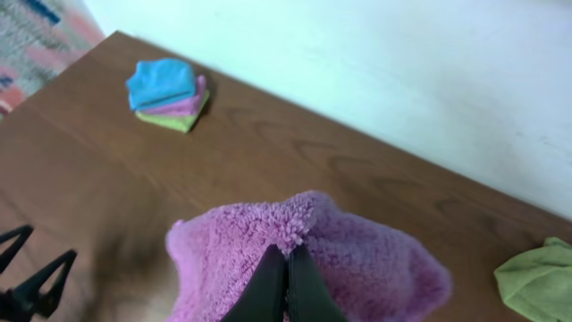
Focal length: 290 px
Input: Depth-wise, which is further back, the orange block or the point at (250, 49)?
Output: I don't see the orange block anywhere in the frame.
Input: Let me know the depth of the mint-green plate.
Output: I don't see a mint-green plate.
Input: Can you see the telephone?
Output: nope
Input: Give a pixel on a loose green cloth, and its distance along the optical axis in m.
Output: (536, 267), 0.507 metres
Input: distance the point at (521, 97) and the point at (344, 168)
Output: 0.334 metres
